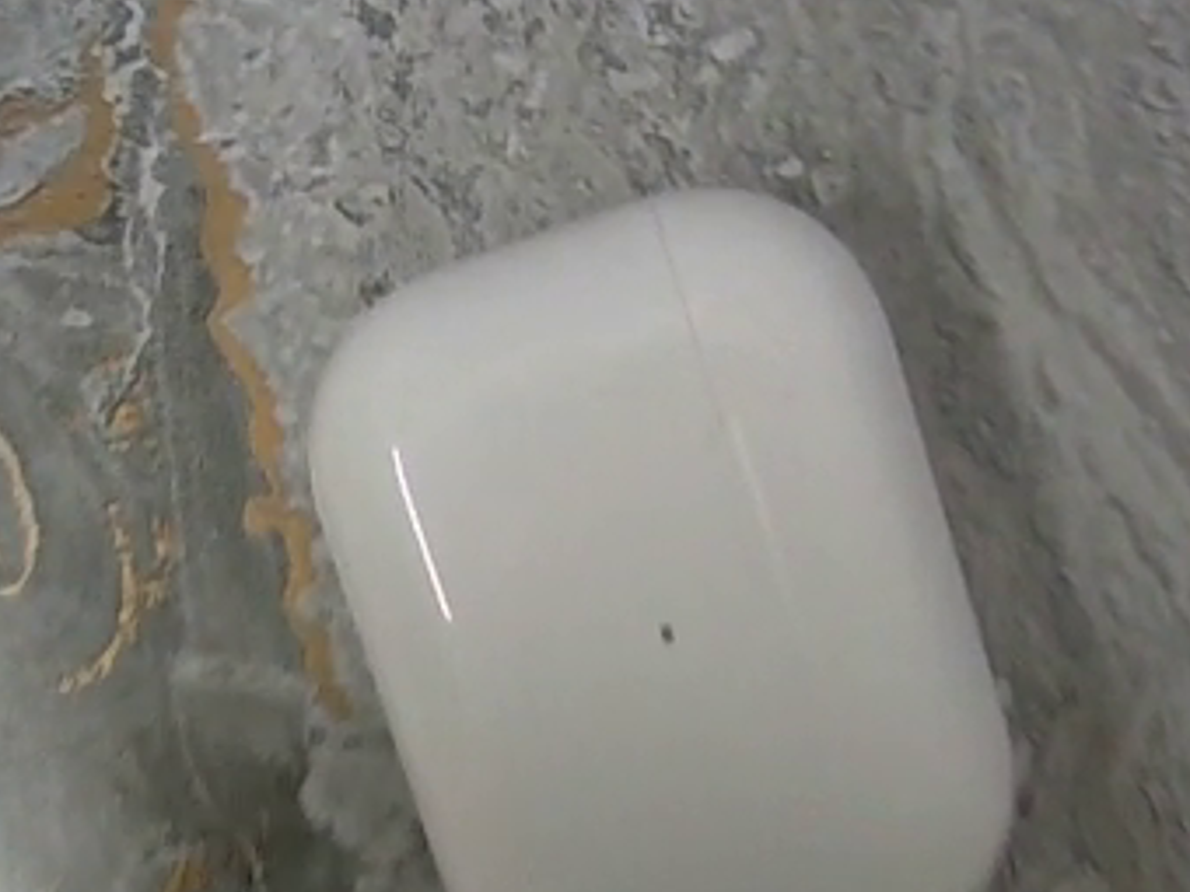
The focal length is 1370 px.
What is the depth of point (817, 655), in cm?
9.7
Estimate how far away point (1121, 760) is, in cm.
11.9
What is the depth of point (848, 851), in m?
0.099
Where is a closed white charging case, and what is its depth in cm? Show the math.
Position in the image: (656, 603)
Edges: (384, 707), (945, 521)
Size in the image = sqrt((945 - 384)^2 + (707 - 521)^2) = 591 px
Real size ≈ 4.3 cm
Distance = focal length * real size / size in the image = 1370 * 4.3 / 591 = 10.0 cm
